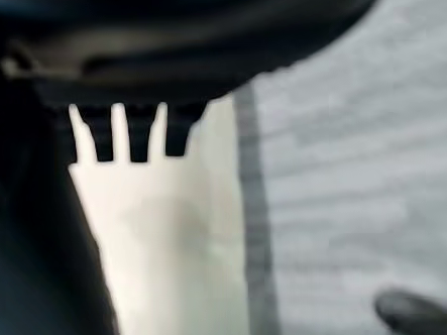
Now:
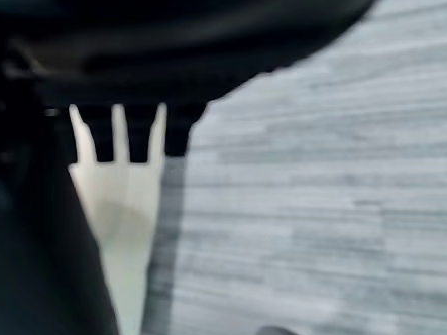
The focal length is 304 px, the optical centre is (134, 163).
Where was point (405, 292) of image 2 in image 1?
out of view
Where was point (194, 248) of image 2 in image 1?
[290, 242]
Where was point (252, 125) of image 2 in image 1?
[326, 99]
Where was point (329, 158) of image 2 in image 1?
[428, 115]
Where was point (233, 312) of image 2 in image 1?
[354, 301]
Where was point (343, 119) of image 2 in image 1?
[434, 69]
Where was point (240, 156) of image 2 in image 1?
[320, 134]
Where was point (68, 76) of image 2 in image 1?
on the gripper
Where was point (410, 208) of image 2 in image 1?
out of view
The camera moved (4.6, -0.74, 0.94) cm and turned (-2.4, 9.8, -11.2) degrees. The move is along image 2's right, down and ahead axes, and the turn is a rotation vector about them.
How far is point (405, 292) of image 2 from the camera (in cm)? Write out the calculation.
Match in image 1: out of view, so can't triangulate
Depth by eye ≈ 49.4 cm
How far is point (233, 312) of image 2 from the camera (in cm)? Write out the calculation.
Match in image 1: (354, 301)
Lens distortion: small
With the camera's turn undone = (354, 301) rotated by (2.4, -9.8, 11.2) degrees = (255, 305)
Disparity in x = 255 - 233 = 22 px
Pixels from centre = 255 - 134 = 121 px
Depth = (focal length * move right - pixels from centre * move ahead) / disparity = (304 * 4.6 - 121 * 0.94) / 22 = (1398.4 - 113.74) / 22 = 1284.66 / 22 = 58.4 cm
